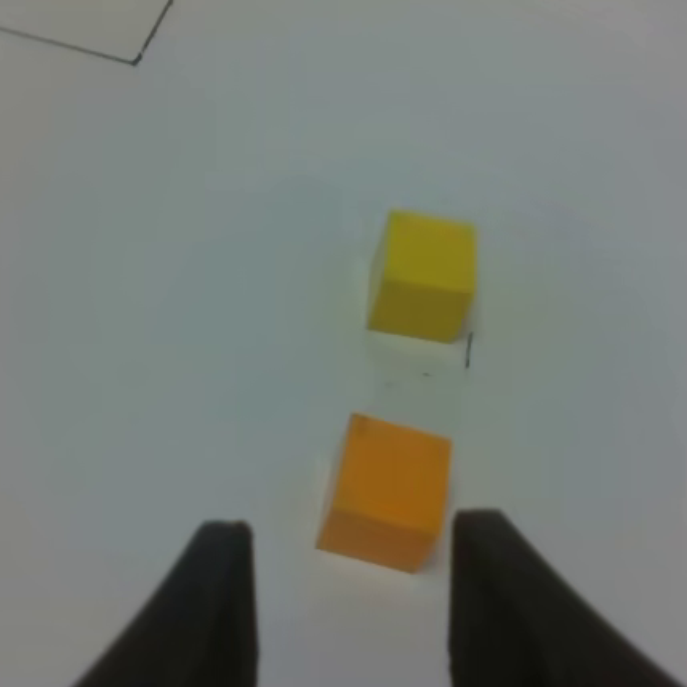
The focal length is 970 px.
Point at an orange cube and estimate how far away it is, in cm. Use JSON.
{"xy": [386, 490], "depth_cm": 35.5}
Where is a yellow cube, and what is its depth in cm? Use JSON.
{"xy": [421, 273], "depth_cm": 41.8}
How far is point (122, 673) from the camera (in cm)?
8.3
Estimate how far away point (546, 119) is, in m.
0.56
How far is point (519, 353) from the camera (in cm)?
45.4
